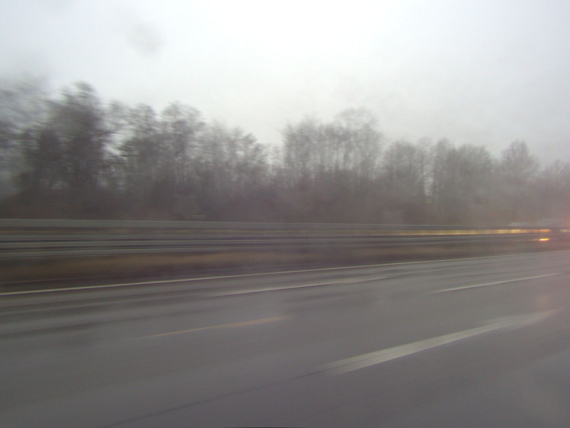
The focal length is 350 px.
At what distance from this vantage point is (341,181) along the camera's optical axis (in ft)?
167

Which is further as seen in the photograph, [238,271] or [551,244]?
[551,244]

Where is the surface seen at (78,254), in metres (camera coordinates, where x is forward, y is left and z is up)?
(8.67, 5.24, -0.98)

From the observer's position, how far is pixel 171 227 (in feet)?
31.4

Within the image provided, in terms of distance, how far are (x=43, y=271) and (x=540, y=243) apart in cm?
2273

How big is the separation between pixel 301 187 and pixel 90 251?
110 feet

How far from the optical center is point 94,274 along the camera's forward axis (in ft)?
25.5

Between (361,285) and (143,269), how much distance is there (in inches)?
204

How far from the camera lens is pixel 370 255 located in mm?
12545

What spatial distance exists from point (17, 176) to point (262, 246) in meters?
29.4

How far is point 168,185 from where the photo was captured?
36.7 metres

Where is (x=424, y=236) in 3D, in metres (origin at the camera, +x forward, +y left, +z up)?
(15.78, -6.13, -0.96)

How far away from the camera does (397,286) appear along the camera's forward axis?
300 inches

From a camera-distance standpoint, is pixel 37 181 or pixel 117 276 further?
pixel 37 181

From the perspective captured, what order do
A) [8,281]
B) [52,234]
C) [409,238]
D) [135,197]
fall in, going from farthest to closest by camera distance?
[135,197]
[409,238]
[52,234]
[8,281]

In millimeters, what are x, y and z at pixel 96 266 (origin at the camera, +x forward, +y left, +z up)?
(7912, 4374, -1163)

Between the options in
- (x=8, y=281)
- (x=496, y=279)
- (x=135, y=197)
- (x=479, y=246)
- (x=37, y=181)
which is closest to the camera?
(x=8, y=281)

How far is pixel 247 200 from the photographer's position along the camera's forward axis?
38.1 metres

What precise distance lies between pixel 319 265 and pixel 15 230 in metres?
7.81

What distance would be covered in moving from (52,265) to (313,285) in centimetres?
589

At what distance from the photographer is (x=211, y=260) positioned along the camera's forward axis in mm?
9430

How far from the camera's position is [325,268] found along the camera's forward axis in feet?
36.6

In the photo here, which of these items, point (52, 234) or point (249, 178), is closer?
point (52, 234)
